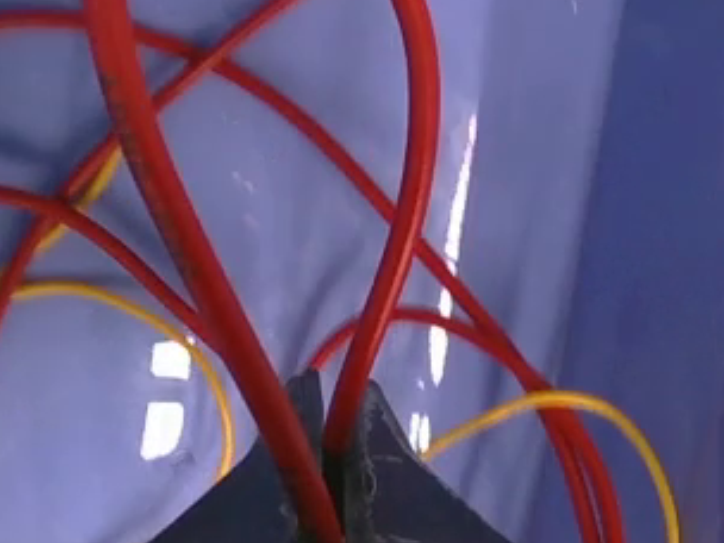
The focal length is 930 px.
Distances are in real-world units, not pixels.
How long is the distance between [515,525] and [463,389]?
1.46 inches

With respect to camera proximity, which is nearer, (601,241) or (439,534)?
(439,534)

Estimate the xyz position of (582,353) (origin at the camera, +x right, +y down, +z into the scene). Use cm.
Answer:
(4.4, 1.6, 18.6)

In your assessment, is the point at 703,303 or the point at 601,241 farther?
the point at 601,241

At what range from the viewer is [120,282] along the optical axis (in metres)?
0.177

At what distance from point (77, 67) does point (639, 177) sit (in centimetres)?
10.3

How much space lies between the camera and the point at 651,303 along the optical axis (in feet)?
0.541

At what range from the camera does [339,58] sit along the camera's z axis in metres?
0.172

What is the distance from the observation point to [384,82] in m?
0.176

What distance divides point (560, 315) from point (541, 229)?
0.018m

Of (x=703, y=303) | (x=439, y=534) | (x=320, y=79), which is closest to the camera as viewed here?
(x=439, y=534)

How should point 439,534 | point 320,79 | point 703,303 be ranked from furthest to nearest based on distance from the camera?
point 320,79, point 703,303, point 439,534

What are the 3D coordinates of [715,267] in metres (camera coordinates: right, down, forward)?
(0.056, -0.001, 0.149)

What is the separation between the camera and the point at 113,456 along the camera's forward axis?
7.42 inches

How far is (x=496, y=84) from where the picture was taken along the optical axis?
18.1cm

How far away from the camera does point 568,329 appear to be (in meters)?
0.192

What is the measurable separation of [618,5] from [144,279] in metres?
0.104

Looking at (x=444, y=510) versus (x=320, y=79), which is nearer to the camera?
(x=444, y=510)

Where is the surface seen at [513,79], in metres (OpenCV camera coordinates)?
(0.029, -0.037, 0.181)

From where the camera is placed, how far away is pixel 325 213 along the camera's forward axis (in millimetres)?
182

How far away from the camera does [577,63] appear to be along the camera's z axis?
18.2 centimetres

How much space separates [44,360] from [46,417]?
0.041ft
